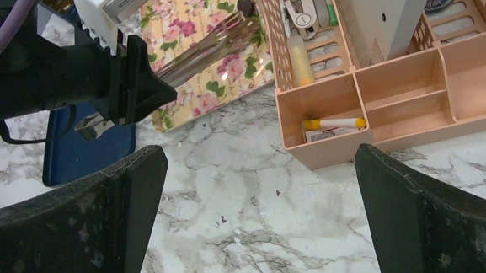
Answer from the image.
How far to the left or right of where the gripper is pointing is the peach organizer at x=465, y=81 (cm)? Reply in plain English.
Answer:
Maybe 21.2 centimeters to the right.
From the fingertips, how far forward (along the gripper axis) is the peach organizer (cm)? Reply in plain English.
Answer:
16.5 centimeters ahead.
